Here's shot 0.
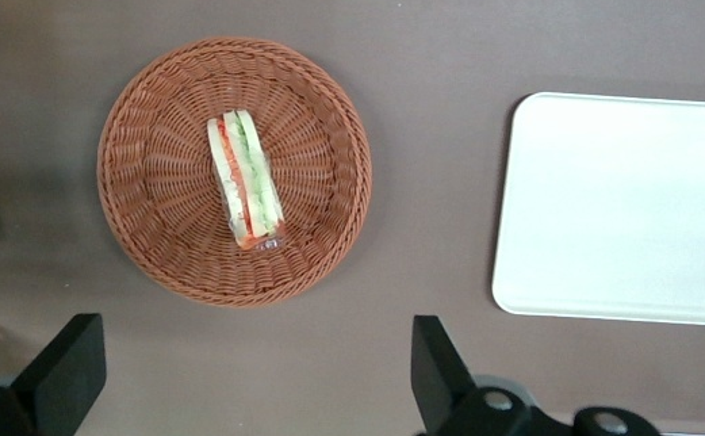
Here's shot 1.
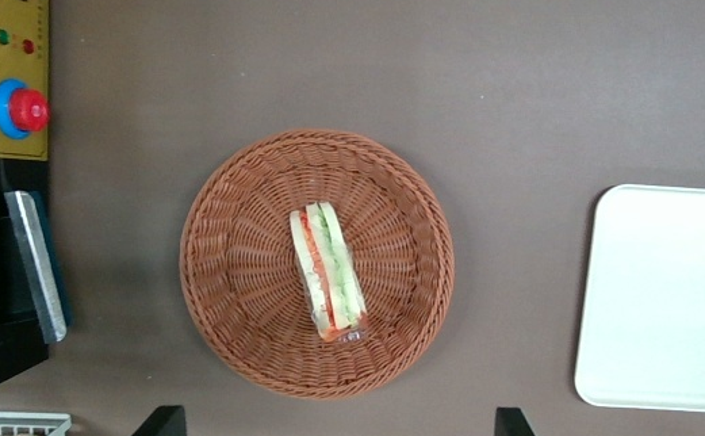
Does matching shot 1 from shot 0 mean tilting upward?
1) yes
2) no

1

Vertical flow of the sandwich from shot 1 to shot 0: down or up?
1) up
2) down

1

